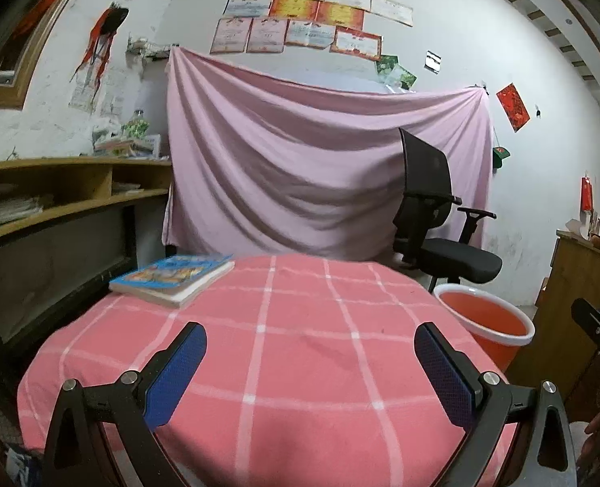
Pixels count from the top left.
How far does the camera sit from the spot at pixel <212, 319>? Measure in mm.
It's about 272mm away.
How far does the camera sit from the spot at pixel <251, 319>? Measure in mm.
It's about 284mm away.
How far does the camera sit from the spot at pixel <175, 217>? Measure in mm.
It's about 1100mm away.
How far does the camera sit from the spot at pixel <183, 136>? Measure in mm.
It's about 1024mm away.
How far does the camera sit from the spot at pixel <200, 115>? Measure in mm.
It's about 1013mm away.
How far does the camera sit from the spot at pixel <119, 237>? Measure in mm.
It's about 1138mm away.
Estimate the real-world distance between the spot at pixel <175, 217> and the spot at pixel <200, 115>. Measure in mm.
Straight line: 511mm.
